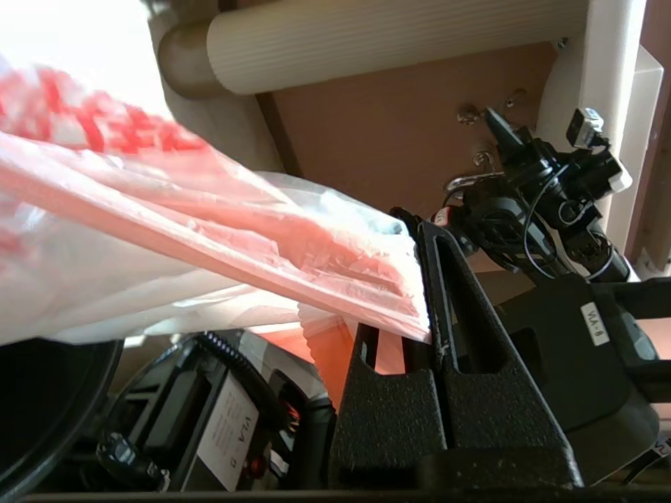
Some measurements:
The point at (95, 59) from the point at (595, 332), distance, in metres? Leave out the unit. 0.716
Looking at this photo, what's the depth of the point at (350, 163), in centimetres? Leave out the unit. 130.2
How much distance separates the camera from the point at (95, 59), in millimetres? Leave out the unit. 673
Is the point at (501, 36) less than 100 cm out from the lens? yes
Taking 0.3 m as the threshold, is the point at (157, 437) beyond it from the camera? yes
